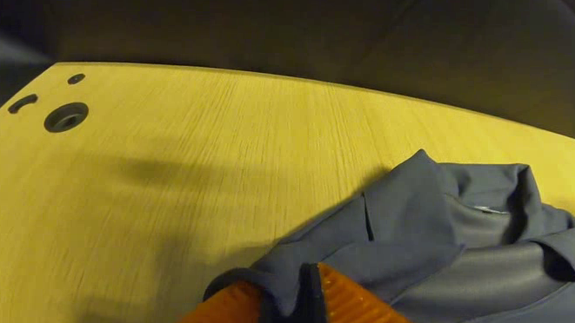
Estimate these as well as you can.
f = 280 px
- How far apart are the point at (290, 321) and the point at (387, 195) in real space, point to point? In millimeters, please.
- 133 millimetres
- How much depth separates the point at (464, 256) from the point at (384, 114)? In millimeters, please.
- 129 millimetres
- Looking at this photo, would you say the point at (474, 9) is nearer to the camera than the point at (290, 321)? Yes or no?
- No
